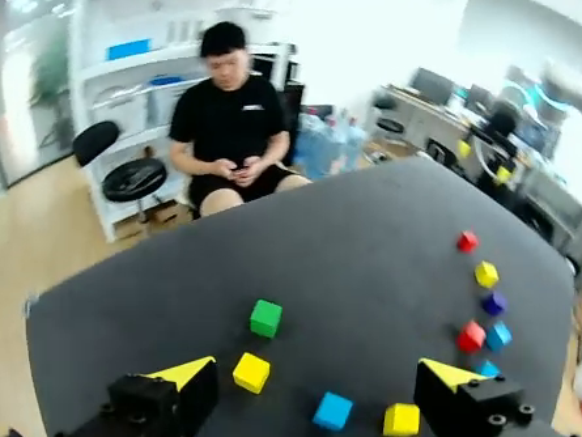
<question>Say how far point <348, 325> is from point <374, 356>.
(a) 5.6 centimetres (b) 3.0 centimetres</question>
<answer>(a)</answer>
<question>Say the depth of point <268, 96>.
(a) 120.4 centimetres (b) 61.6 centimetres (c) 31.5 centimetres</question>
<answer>(a)</answer>
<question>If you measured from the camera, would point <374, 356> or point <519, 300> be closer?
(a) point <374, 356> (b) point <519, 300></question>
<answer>(a)</answer>
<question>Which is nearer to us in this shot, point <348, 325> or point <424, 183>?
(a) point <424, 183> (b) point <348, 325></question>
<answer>(b)</answer>
